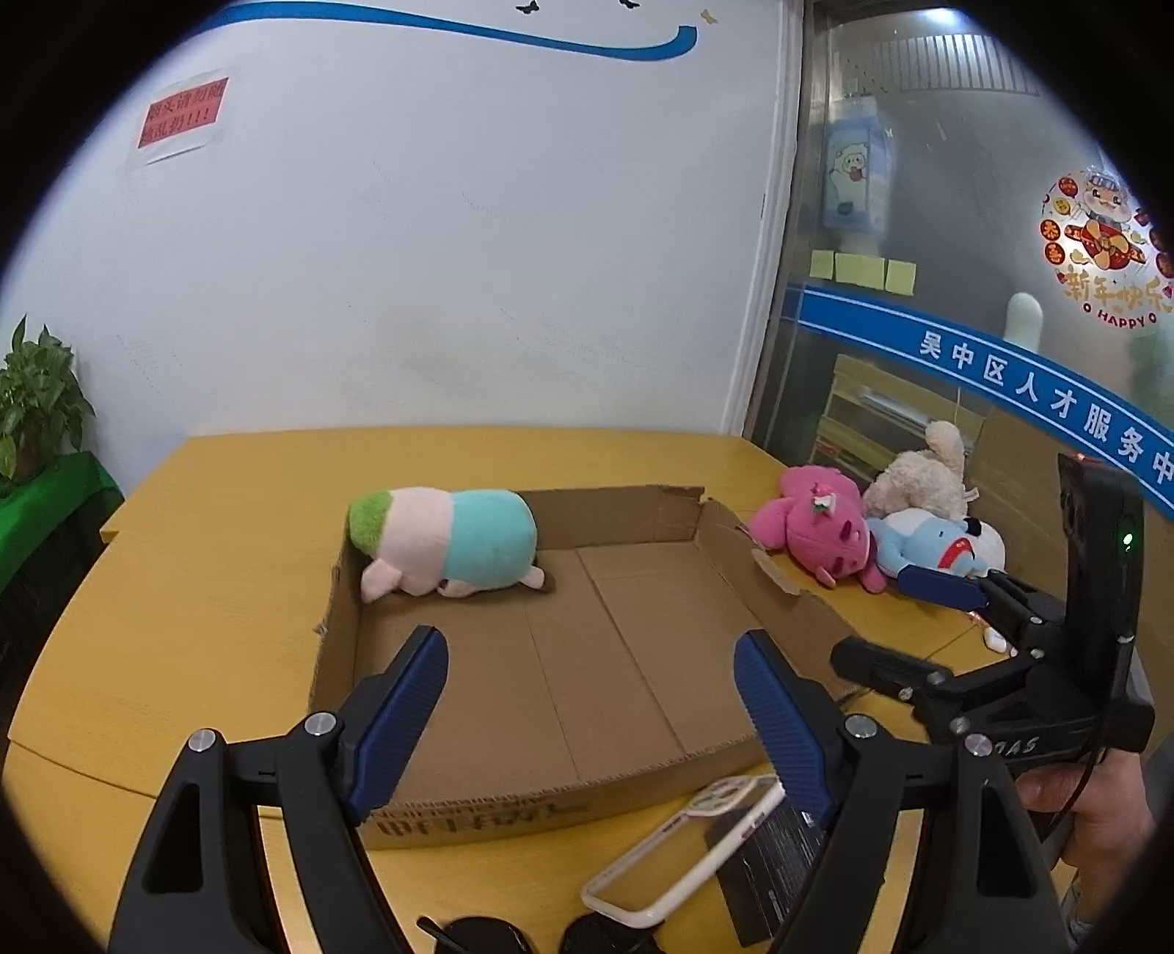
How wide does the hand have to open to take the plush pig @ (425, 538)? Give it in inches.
About 4.1 inches
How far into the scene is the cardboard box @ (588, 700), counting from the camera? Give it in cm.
About 35.7 centimetres
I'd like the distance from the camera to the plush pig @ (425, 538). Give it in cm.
About 38.9 centimetres
